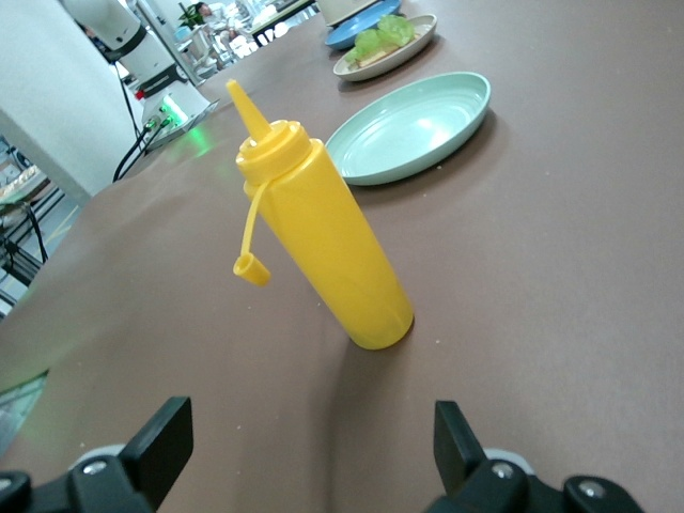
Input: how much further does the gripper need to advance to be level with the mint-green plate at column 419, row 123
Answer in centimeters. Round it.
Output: roughly 33 cm
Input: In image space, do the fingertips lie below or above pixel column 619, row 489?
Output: above
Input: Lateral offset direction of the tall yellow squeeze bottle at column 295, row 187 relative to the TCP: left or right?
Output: left
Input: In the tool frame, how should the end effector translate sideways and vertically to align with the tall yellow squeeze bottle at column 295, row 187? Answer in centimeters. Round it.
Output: 1 cm to the left, 9 cm up
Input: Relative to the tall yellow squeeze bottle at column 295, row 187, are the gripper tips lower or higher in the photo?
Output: lower
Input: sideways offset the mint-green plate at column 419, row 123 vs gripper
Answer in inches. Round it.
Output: 4 in to the right
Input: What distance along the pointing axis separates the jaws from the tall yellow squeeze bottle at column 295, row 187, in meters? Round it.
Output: roughly 0.04 m
